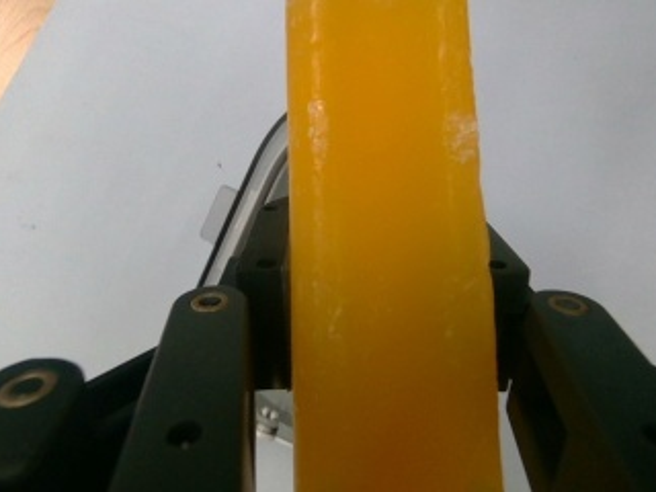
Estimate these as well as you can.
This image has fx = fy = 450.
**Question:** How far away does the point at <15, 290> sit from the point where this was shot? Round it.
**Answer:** 0.22 metres

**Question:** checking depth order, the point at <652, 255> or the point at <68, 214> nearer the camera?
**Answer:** The point at <652, 255>

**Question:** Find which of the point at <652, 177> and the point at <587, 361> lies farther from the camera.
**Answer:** The point at <652, 177>

